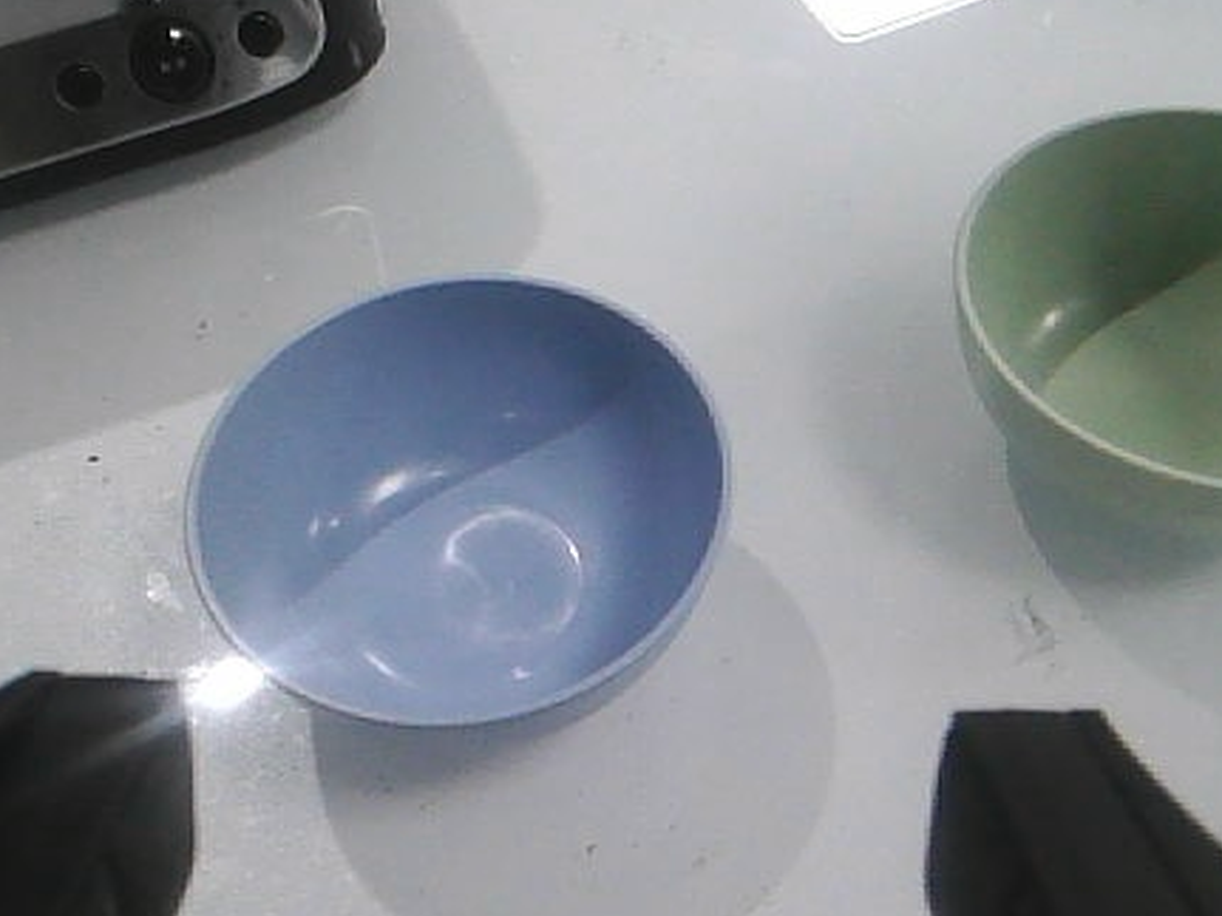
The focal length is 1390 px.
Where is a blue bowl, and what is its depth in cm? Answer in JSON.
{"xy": [460, 494], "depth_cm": 39.8}
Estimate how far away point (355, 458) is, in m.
0.390
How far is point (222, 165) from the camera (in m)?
0.492
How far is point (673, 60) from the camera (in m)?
0.509
